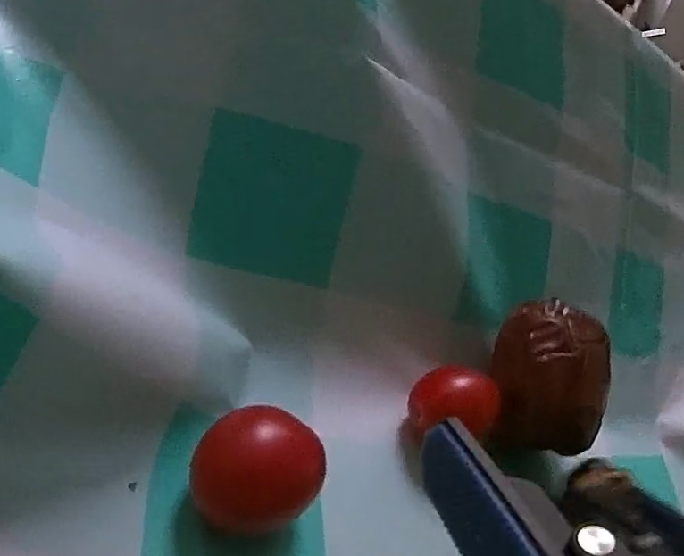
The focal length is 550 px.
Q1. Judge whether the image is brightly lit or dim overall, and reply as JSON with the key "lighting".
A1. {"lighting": "dim"}

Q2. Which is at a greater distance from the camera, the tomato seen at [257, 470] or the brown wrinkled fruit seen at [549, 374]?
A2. brown wrinkled fruit

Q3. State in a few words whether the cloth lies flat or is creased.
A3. creased

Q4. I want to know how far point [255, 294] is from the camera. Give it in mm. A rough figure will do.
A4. 197

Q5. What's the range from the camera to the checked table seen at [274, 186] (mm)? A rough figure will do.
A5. 200

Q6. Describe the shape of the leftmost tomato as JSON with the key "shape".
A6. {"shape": "round"}

